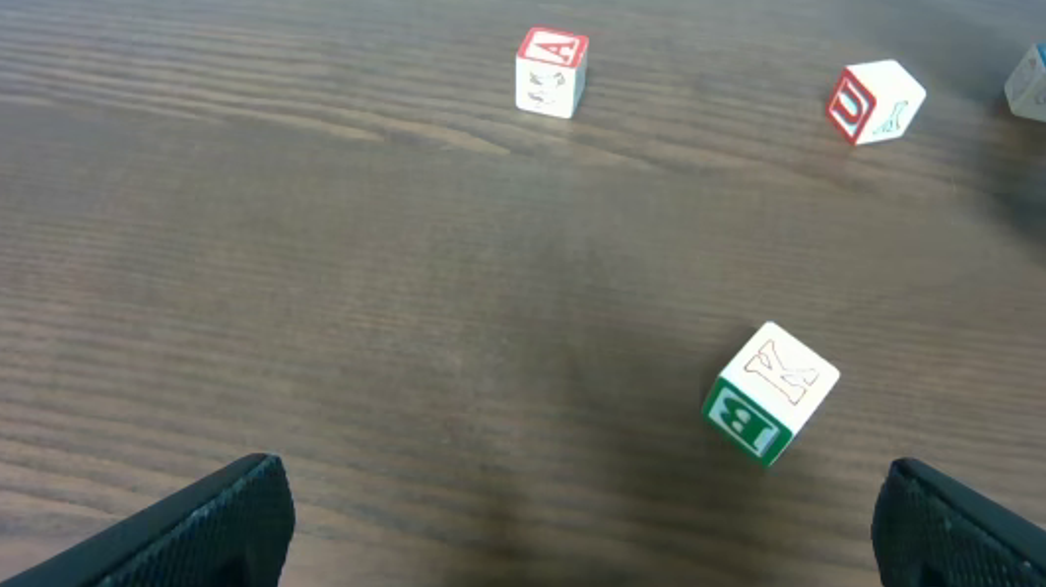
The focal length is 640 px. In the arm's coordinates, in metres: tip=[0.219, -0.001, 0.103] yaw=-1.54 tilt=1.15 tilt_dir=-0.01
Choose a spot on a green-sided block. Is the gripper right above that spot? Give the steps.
Green-sided block: pixel (771, 392)
Going straight down, the gripper lands: below the picture
Error right in the picture ~ 0.069 m
Error up in the picture ~ 0.064 m
Picture right, in the arm's axes = (cos(yaw), sin(yaw)) = (cos(-1.54), sin(-1.54)) = (0.031, -1.000)
Picture up, in the arm's axes = (-sin(yaw), cos(yaw)) = (1.000, 0.031)
Move = error right * picture right + error up * picture up = 0.069 * (0.031, -1.000) + 0.064 * (1.000, 0.031) = (0.066, -0.067) m
Goal = tip + move = (0.219, -0.001) + (0.066, -0.067) = (0.285, -0.068) m
Distance to move = sqrt(0.066**2 + (-0.067)**2) = 0.094 m
Lined up (within 0.02 m)? 0.094 >= 0.02, so no
